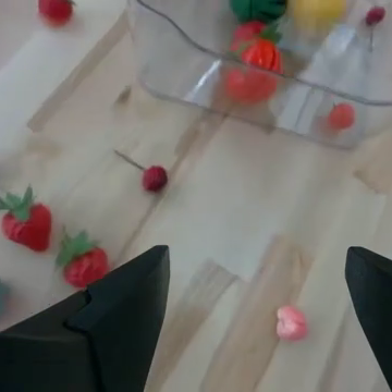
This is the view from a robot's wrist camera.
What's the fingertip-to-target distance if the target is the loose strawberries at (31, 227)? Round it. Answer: The gap is 8 inches.
